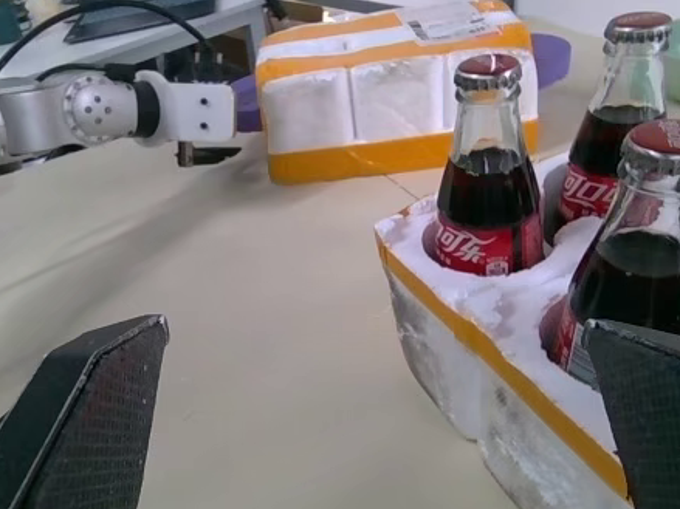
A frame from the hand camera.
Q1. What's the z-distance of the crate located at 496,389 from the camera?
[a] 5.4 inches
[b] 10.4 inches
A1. b

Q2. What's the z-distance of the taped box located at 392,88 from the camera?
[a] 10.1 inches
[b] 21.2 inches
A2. b

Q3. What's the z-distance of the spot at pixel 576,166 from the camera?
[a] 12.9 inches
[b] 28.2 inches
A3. a

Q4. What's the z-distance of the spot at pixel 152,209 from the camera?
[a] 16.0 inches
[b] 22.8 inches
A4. b

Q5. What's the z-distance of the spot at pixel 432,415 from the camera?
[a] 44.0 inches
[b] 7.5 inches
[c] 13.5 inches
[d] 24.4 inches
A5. c

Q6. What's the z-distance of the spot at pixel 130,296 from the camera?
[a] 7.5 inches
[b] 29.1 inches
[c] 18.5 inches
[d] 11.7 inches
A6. c

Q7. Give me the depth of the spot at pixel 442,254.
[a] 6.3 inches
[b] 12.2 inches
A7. b

